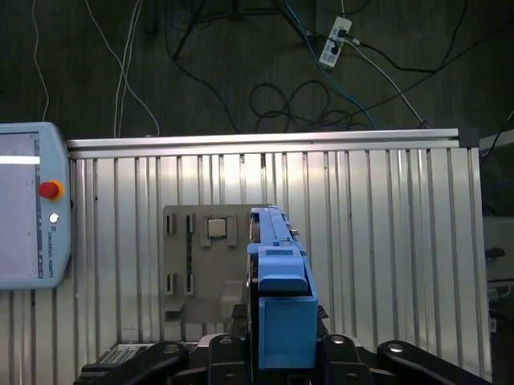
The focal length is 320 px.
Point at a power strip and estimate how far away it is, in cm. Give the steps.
Location: (331, 52)
Edge pixels: (325, 65), (344, 19)
Size in the image = sqrt((344 - 325)**2 + (65 - 19)**2) = 50 px
Real size ~ 23.5 cm
Depth = focal length * real size / size in the image = 320 * 23.5 / 50 = 150.4 cm
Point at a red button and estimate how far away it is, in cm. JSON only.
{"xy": [49, 188], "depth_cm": 54.2}
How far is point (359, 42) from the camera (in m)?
1.477
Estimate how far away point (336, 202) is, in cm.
60.7
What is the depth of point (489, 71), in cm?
149.0
